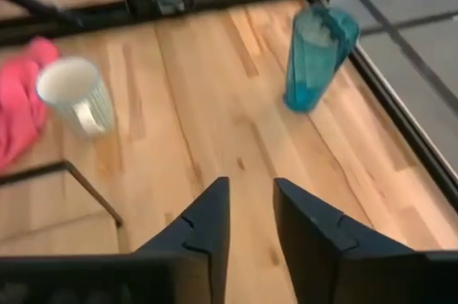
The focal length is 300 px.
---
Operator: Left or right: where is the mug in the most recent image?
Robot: left
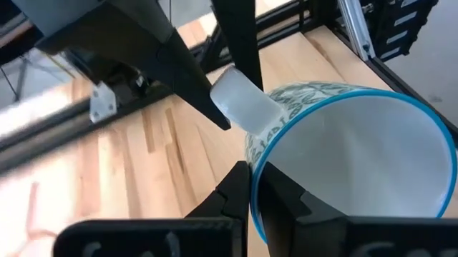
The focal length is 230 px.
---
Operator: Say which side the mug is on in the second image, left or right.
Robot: right
